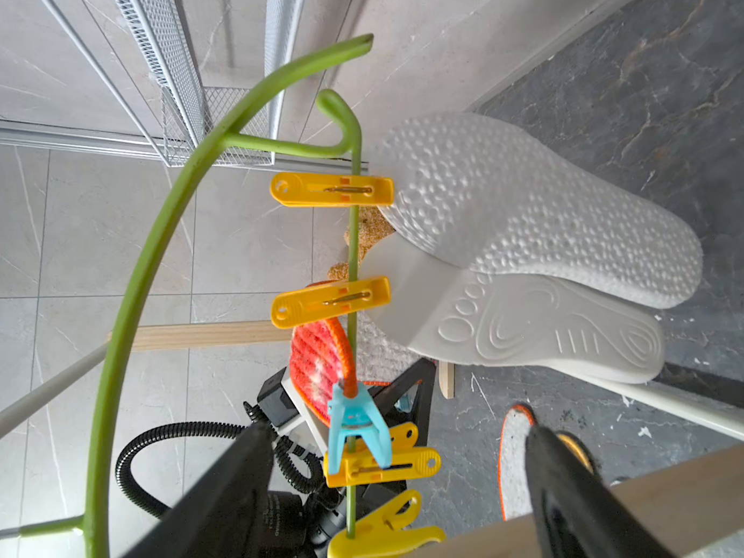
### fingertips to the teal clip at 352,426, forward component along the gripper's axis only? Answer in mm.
The teal clip at 352,426 is 50 millimetres ahead.

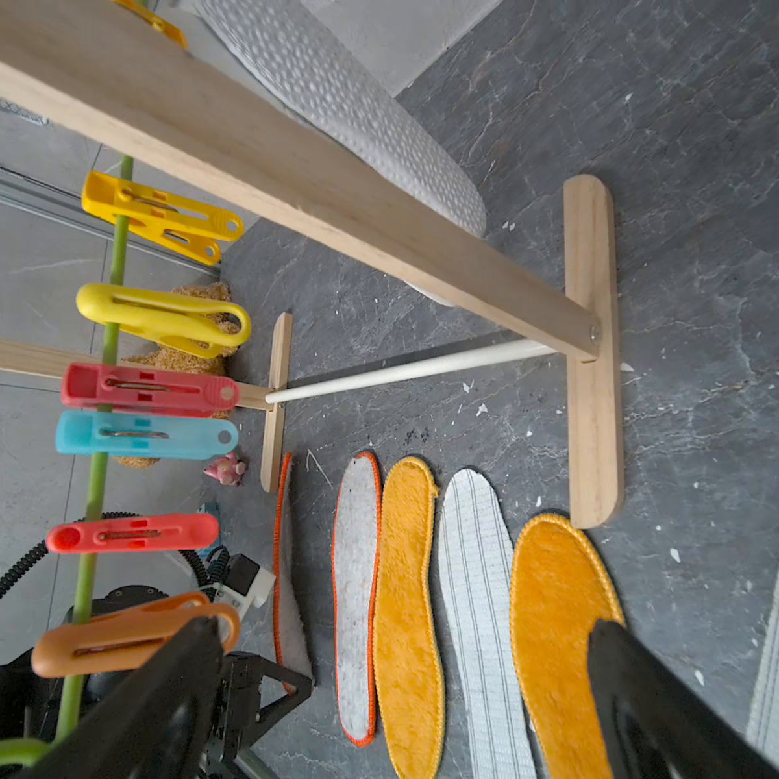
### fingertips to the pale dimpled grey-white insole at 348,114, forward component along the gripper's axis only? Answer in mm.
The pale dimpled grey-white insole at 348,114 is 237 millimetres ahead.

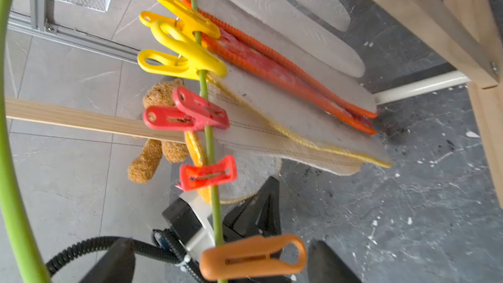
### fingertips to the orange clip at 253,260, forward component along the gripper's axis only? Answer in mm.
The orange clip at 253,260 is 26 millimetres ahead.

